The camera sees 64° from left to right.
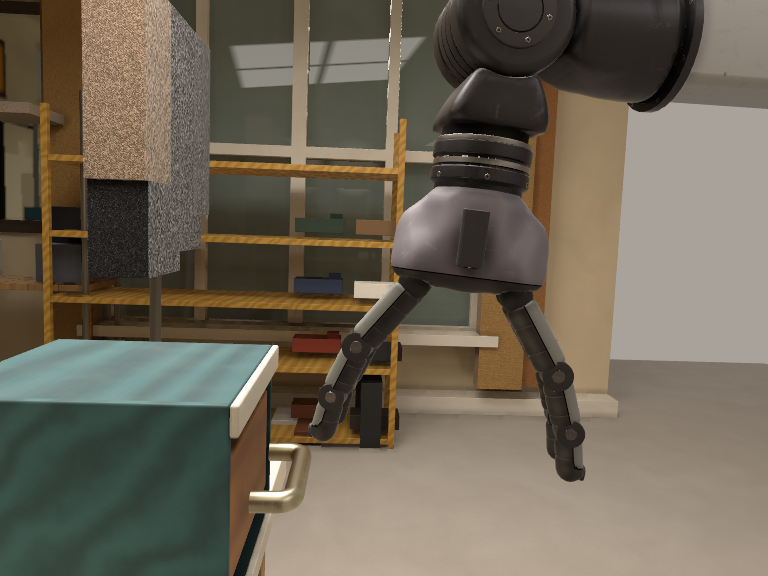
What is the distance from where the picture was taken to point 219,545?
40.1 centimetres

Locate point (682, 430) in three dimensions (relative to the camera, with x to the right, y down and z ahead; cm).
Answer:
(164.7, 78.6, 342.0)

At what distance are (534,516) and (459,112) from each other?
2.26m

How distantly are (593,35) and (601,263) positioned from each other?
3.52m

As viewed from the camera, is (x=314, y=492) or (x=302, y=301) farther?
(x=302, y=301)

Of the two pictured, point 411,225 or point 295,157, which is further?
point 295,157

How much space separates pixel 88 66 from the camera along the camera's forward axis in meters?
1.59

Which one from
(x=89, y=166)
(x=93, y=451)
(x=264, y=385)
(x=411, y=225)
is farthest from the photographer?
(x=89, y=166)

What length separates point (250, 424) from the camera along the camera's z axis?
48.9cm

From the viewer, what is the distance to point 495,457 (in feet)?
9.56

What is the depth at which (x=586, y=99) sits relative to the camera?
140.40 inches

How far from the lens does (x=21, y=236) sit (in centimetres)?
351.2

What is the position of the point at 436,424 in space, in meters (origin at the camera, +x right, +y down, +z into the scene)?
(0.285, 0.742, 3.368)

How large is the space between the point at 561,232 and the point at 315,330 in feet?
5.06

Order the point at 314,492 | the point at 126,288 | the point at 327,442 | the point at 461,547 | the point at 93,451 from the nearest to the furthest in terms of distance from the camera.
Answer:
the point at 93,451 < the point at 461,547 < the point at 314,492 < the point at 327,442 < the point at 126,288

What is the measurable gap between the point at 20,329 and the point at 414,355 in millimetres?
2280

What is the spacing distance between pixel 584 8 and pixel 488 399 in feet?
10.99

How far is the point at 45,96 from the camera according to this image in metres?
3.19

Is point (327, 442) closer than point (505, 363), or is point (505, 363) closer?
point (327, 442)

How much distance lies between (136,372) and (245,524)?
0.14 m

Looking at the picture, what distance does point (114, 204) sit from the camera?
1.64 m

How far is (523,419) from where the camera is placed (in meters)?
3.51

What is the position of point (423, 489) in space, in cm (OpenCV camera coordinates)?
(16.1, 82.2, 252.9)
